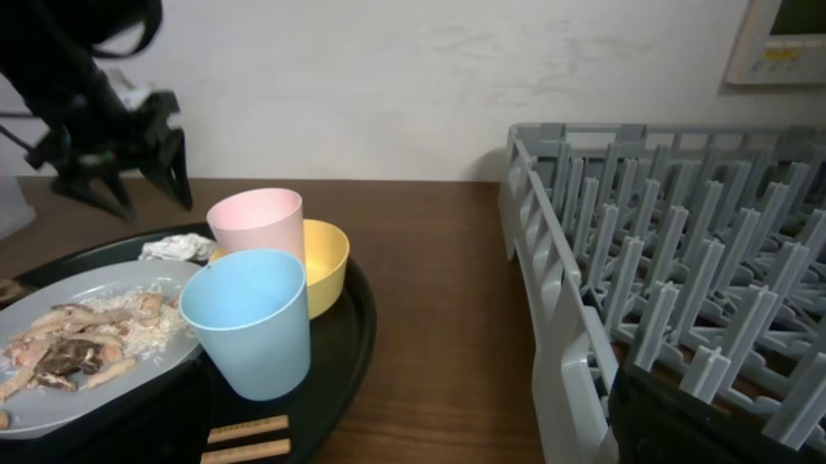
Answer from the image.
**Question:** When adding a border on one side to centre the blue cup, which side gets the border, right or left?
**Answer:** Left.

**Question:** Coming at the blue cup from the side nearest the gripper: is that from the left or right in the image?
**Answer:** Right.

